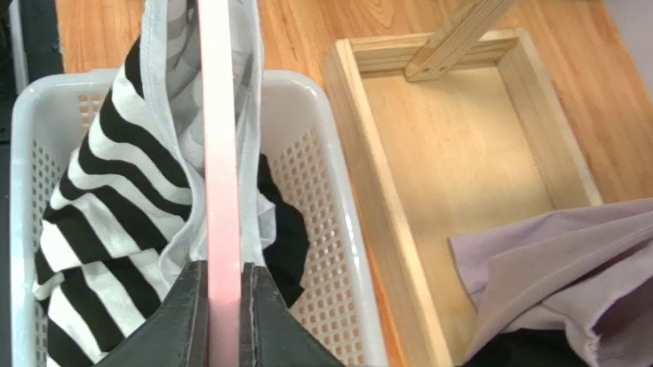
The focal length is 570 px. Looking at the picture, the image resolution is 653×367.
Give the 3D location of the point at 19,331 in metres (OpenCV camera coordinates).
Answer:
(-0.210, 0.102, 0.361)

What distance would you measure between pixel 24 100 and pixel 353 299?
304mm

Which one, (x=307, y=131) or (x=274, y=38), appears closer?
(x=307, y=131)

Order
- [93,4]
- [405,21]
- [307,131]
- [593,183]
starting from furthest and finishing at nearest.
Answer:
[405,21]
[593,183]
[93,4]
[307,131]

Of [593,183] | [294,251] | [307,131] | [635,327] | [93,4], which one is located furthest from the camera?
[593,183]

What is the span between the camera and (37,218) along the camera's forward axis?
41.1 cm

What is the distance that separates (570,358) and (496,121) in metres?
0.385

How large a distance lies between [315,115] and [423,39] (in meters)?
0.200

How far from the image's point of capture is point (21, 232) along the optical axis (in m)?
0.385

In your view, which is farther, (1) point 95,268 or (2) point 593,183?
(2) point 593,183

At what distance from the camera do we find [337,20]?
694 millimetres

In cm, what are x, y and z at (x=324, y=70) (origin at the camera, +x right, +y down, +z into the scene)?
(-0.4, -12.4, 64.7)

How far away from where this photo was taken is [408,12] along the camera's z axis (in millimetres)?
733

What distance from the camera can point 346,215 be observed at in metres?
0.476

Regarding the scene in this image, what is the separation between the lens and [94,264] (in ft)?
1.243

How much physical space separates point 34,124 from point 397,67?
405 millimetres

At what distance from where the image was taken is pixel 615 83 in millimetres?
795

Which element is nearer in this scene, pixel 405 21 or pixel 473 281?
pixel 473 281

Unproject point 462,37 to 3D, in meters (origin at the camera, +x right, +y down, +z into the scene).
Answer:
(0.134, -0.148, 0.623)

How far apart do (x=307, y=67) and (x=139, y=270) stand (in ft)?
1.124

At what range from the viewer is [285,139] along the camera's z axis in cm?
54.9

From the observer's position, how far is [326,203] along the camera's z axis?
496 mm

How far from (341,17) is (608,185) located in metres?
0.365
